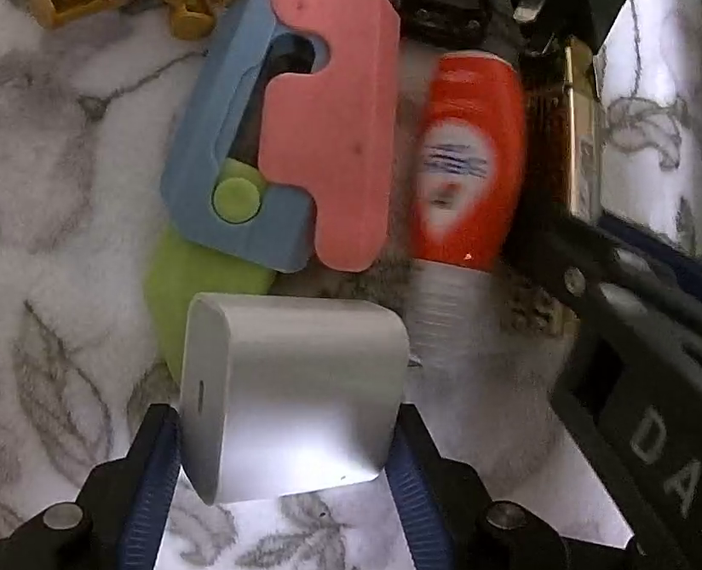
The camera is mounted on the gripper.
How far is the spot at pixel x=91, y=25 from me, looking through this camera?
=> About 0.121 meters
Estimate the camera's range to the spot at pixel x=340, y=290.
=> About 0.133 meters
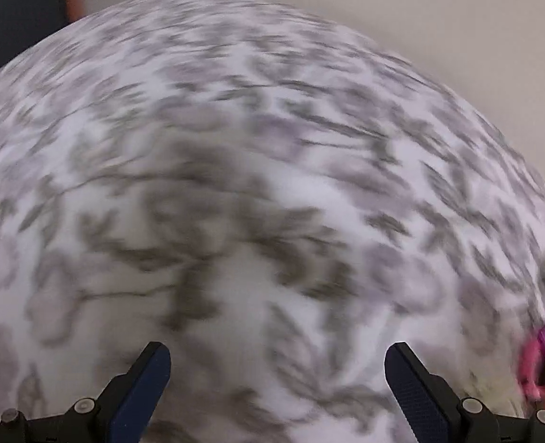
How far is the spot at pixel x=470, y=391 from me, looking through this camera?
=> About 0.142 meters
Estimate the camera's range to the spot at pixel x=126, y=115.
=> About 0.220 meters
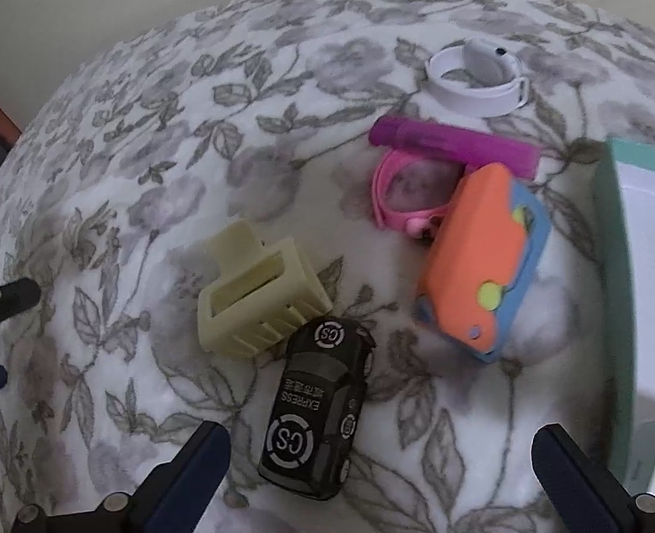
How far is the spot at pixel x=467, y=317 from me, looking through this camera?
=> About 0.117 meters
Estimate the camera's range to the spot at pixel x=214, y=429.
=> About 0.094 meters
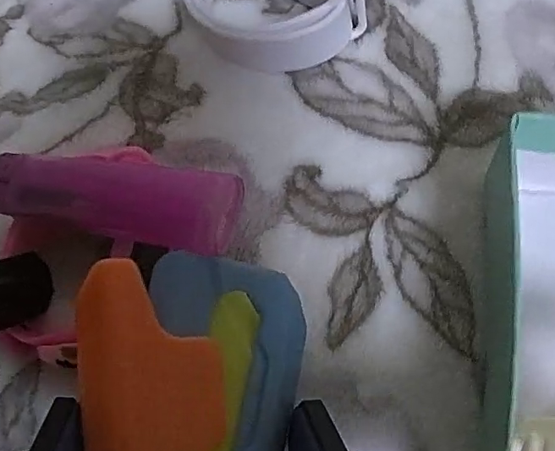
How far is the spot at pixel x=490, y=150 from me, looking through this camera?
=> About 0.147 meters
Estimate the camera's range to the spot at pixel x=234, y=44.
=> About 0.157 meters
